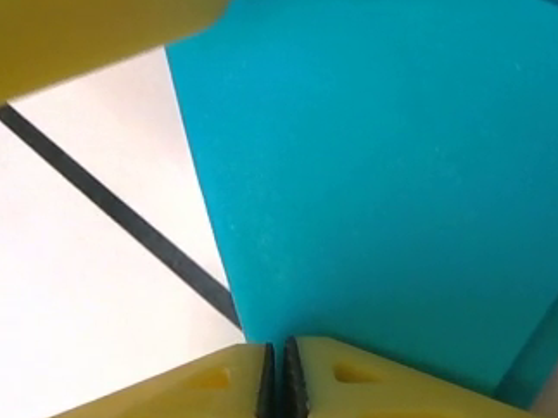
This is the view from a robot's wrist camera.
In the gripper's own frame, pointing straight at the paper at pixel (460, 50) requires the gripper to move up.
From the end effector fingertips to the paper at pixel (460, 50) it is 5.0 centimetres.
